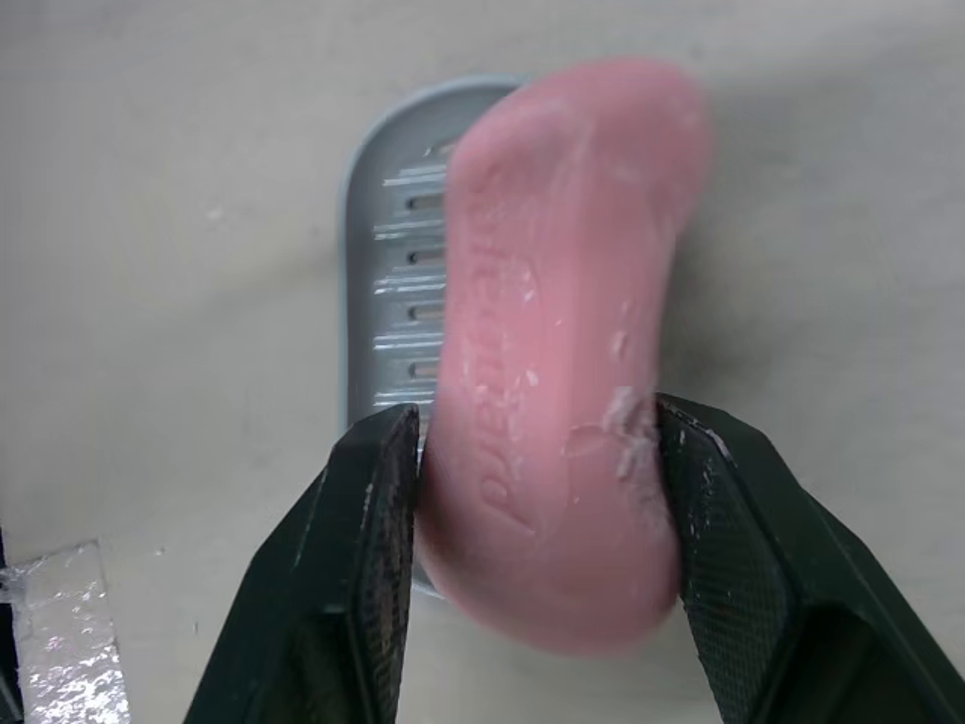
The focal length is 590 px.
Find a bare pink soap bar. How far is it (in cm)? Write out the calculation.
Position in the image: (548, 536)
Edge pixels: (541, 646), (582, 67)
Span in the image = √((582 − 541)² + (646 − 67)²) = 580 px
Physical span ≈ 8.2 cm
Distance from the camera = focal length × physical span / span in the image = 590 × 8.2 / 580 = 8.3 cm
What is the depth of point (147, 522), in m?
0.120
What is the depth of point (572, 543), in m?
0.077
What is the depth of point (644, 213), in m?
0.084
